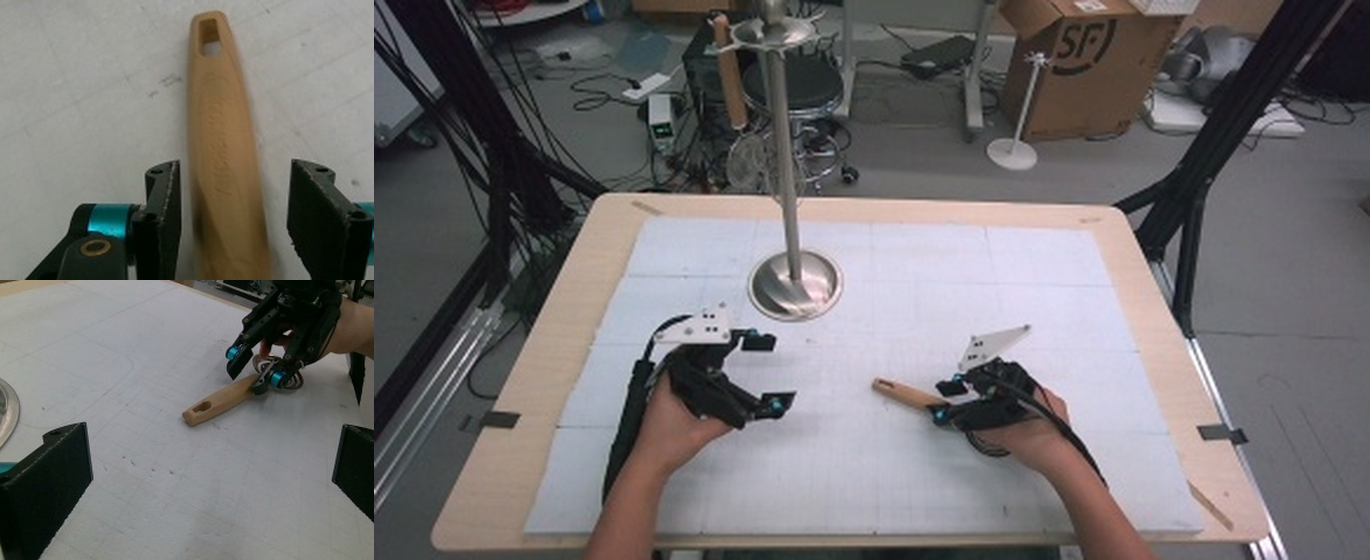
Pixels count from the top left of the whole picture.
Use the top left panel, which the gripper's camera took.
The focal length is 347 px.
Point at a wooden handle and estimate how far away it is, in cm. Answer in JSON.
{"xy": [225, 136], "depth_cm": 10.0}
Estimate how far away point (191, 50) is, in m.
0.138
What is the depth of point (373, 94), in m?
0.135
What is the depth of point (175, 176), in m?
0.091
